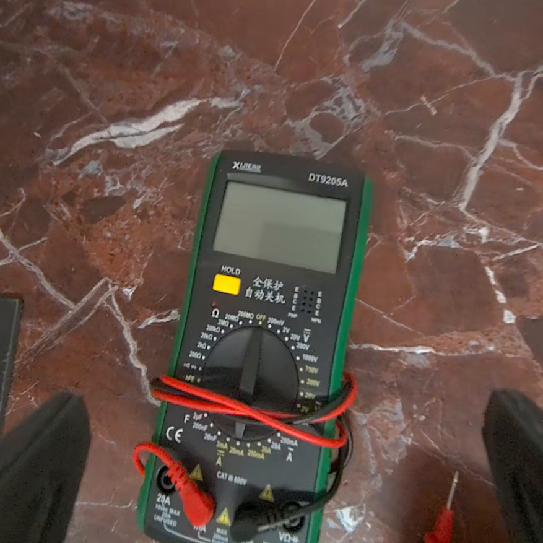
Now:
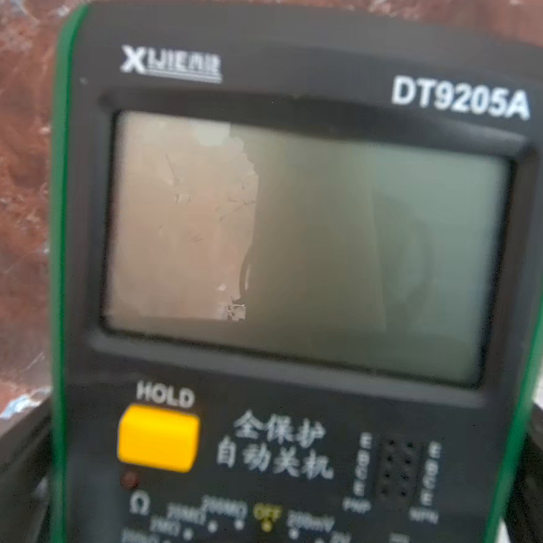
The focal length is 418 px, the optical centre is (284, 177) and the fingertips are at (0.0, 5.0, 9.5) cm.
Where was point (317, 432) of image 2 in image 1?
[280, 285]
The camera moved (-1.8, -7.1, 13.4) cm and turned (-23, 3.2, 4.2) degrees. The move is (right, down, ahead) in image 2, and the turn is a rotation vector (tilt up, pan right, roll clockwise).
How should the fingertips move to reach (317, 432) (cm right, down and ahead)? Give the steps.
Match in image 1: (280, 285)
Lens distortion: small
Corrected for the turn = (280, 285) rotated by (23, -3.2, -4.2) degrees = (258, 115)
Parallax in y = 115 - 432 = -317 px
Pixels from centre = 115 - 177 = -62 px
Depth = (focal length · move down - pixels from centre · move ahead) / parallax = (418 · (-7.1) - (-62) · 13.4) / (-317) = (-2967.8 - (-830.8)) / (-317) = -2137 / (-317) = 6.7 cm
Right of the camera ≈ 0.5 cm
Down from the camera ≈ 3.9 cm
From the fingertips = (right, down, depth) - fingertips = (0.5, 3.9, 6.7) - (0.0, 5.0, 9.5) = (0.5, -1.1, -2.8) cm
Between the fingers? no
